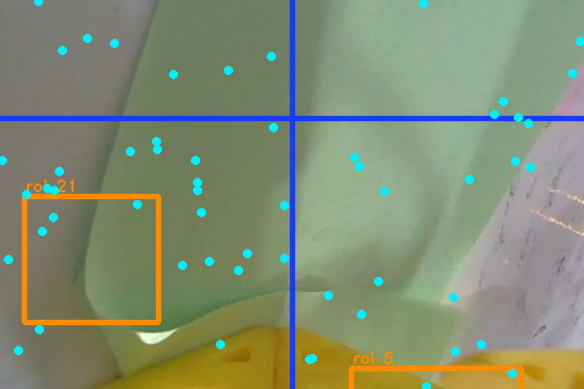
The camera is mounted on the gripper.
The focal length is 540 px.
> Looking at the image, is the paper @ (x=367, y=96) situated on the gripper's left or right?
right
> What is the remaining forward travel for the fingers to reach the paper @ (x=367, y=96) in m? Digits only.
0.012
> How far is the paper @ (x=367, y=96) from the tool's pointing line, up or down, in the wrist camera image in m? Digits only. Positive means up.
0.044
